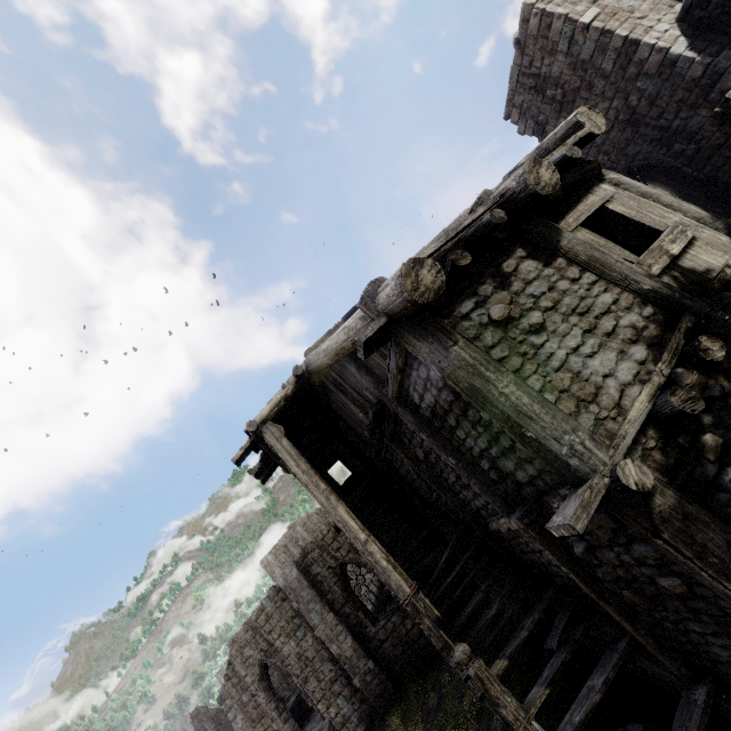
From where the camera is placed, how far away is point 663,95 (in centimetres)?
1174

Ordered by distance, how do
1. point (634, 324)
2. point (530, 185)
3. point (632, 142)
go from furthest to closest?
1. point (632, 142)
2. point (530, 185)
3. point (634, 324)

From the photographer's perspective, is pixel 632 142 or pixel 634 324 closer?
pixel 634 324

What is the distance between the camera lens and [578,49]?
40.8 ft

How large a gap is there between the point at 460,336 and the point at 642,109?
14.2 meters

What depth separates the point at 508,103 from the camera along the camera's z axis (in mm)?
15727

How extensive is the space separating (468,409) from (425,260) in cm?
208

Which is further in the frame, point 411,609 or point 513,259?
point 411,609

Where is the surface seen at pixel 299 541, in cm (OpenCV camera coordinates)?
(-709, 1906, 3947)

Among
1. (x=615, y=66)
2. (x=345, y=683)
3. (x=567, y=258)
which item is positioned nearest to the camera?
(x=567, y=258)

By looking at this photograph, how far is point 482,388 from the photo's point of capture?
414 cm

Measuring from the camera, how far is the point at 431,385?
538 centimetres

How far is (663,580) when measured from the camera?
12.7ft

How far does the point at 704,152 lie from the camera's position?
12.1m

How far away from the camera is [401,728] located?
47.5 feet

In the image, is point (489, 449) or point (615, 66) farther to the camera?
point (615, 66)

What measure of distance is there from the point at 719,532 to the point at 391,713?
18.4 metres

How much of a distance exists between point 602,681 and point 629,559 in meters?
2.61

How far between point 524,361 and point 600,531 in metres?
2.14

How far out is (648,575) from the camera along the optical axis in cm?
411

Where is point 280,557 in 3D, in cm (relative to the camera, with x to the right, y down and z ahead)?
(-937, 2119, 4025)

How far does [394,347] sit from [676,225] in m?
4.70

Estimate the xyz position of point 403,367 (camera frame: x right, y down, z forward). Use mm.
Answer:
(591, 26, 5648)
